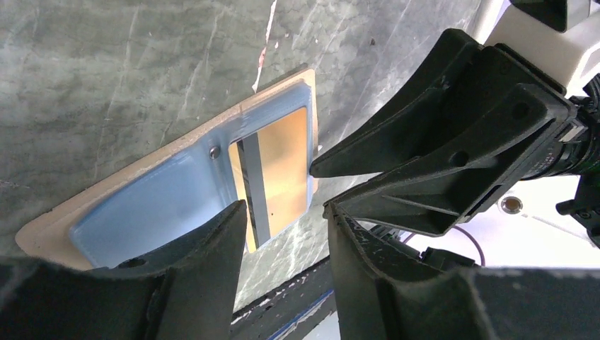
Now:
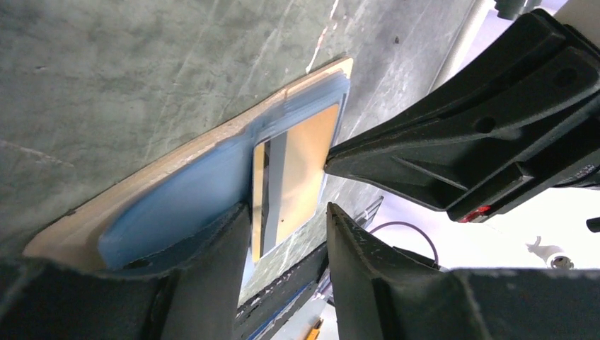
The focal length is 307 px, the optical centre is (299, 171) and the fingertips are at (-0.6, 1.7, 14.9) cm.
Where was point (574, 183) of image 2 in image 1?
[542, 174]
